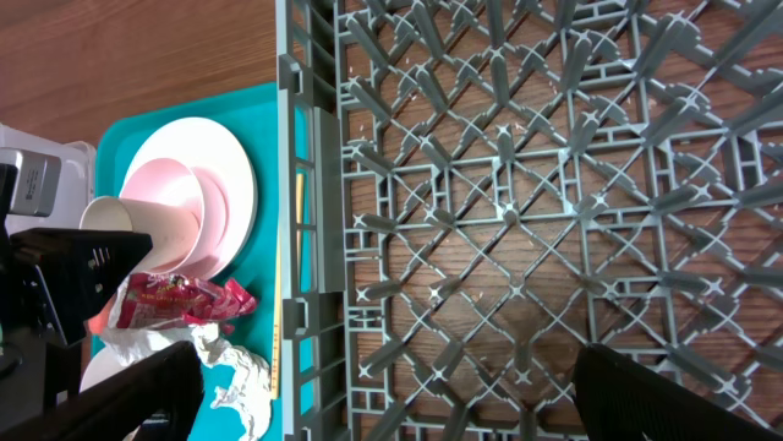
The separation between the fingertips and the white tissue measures 15.0 inches.
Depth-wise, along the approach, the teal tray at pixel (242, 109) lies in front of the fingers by 14.9 inches.
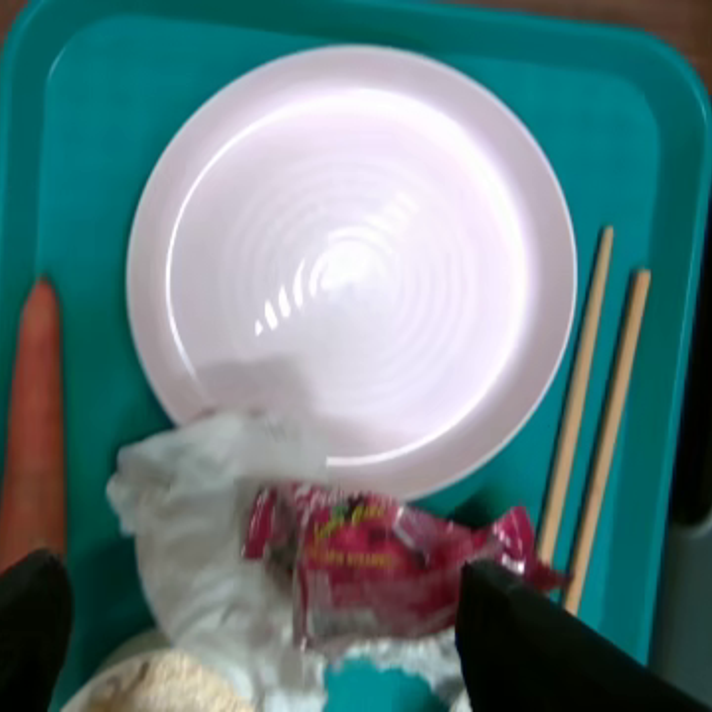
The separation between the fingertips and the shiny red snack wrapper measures 6.8 inches.
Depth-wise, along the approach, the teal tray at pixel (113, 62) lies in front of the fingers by 8.7 inches.
